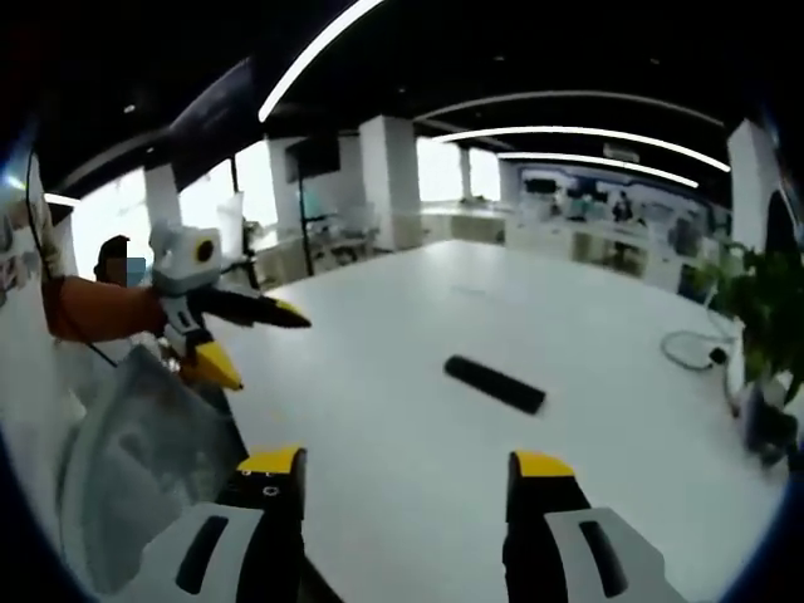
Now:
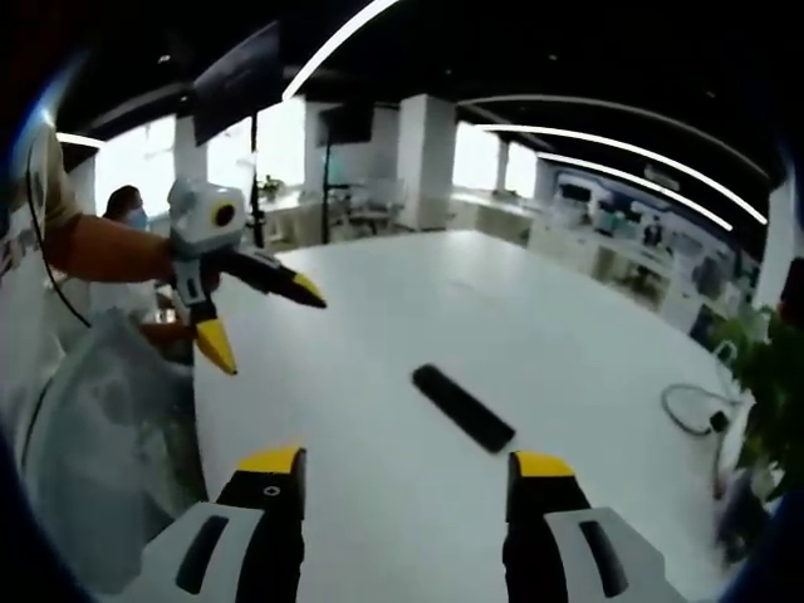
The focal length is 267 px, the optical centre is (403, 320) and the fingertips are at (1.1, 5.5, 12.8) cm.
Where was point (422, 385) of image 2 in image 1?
[454, 372]
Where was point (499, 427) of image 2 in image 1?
[531, 393]
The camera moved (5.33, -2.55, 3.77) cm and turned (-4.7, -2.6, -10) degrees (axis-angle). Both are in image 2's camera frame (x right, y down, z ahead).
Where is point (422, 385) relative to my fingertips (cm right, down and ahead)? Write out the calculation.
In image 1: (454, 372)
Lens distortion: small
Corrected for the turn = (454, 372) rotated by (4.7, 2.6, 10) degrees = (458, 359)
Disparity in x = 458 - 422 = 36 px
Pixels from centre = 458 - 403 = 55 px
Depth = (focal length * move right - pixels from centre * move ahead) / disparity = (267 * 5.33 - 55 * 3.77) / 36 = (1423.11 - 207.35) / 36 = 1215.76 / 36 = 33.8 cm
Right of the camera = (x - centre x) * depth / focal length = (422 - 403) * 33.8 / 267 = 2.4 cm
Down from the camera = (y - centre y) * depth / focal length = (385 - 320) * 33.8 / 267 = 8.2 cm
From the fingertips = (right, down, depth) - fingertips = (2.4, 8.2, 33.8) - (1.1, 5.5, 12.8) = (1.3, 2.7, 21.0) cm
Would closing now pinch that exact spot? no
